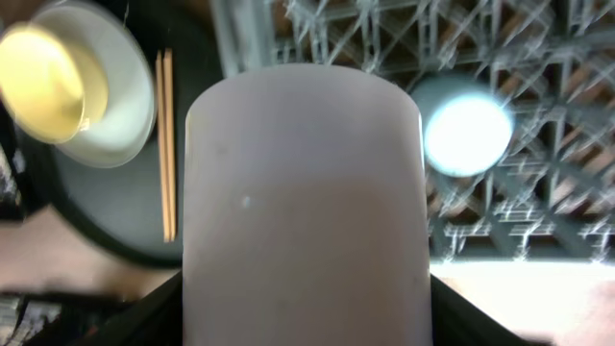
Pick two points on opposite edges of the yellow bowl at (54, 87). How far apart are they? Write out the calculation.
True span ≈ 12.0 cm
Edge pixels: (54, 36), (54, 142)
Apparent span = 142 − 36 = 106 px
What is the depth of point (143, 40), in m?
0.36
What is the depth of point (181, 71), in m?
0.36
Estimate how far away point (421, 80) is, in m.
0.29
